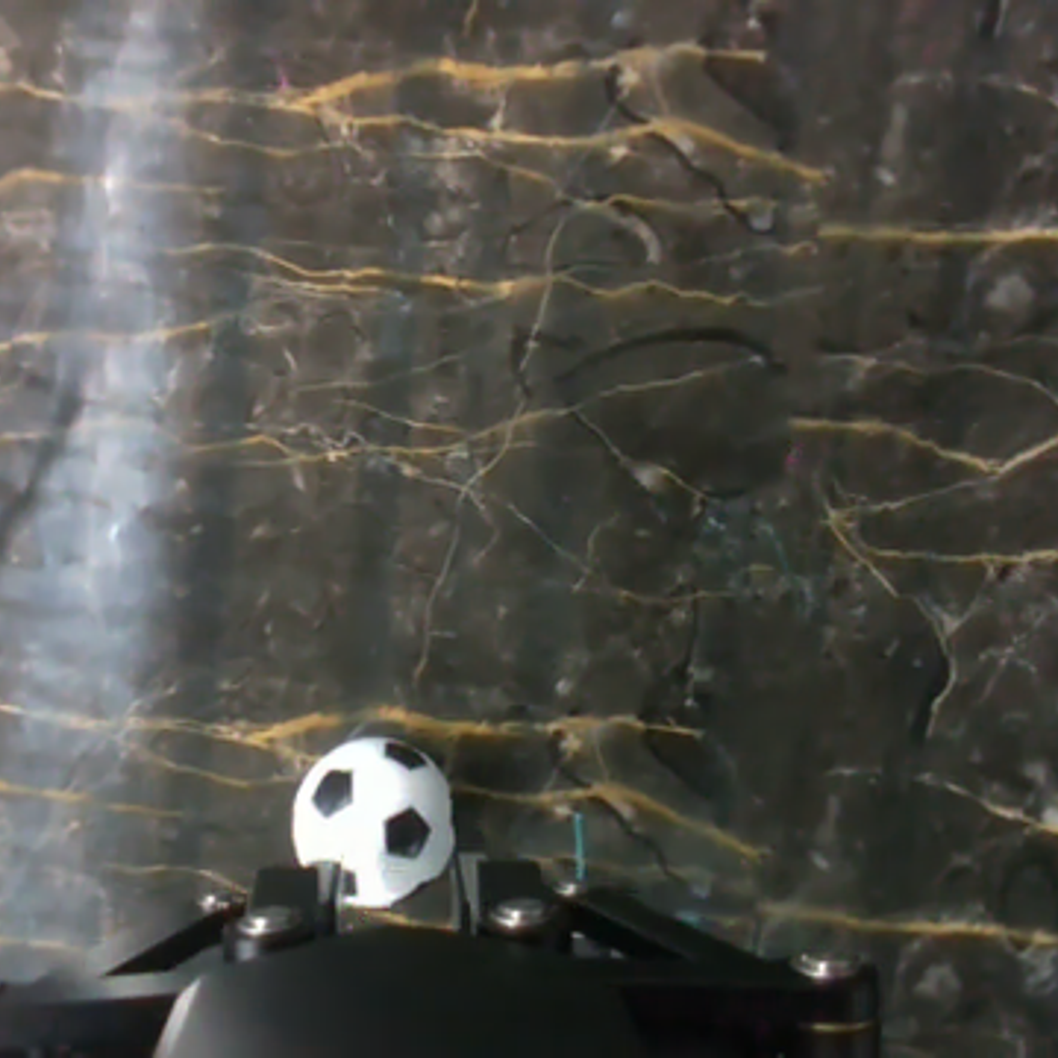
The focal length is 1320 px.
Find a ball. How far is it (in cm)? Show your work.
Position in the image: (374, 827)
Edges: (318, 763), (432, 877)
Size in the image = √((432 − 318)² + (877 − 763)²) = 161 px
True size ≈ 3.3 cm
Depth = focal length × true size ÷ size in the image = 1320 × 3.3 ÷ 161 = 27.1 cm
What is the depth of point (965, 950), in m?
0.285
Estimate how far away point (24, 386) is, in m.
0.319
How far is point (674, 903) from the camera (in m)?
0.296
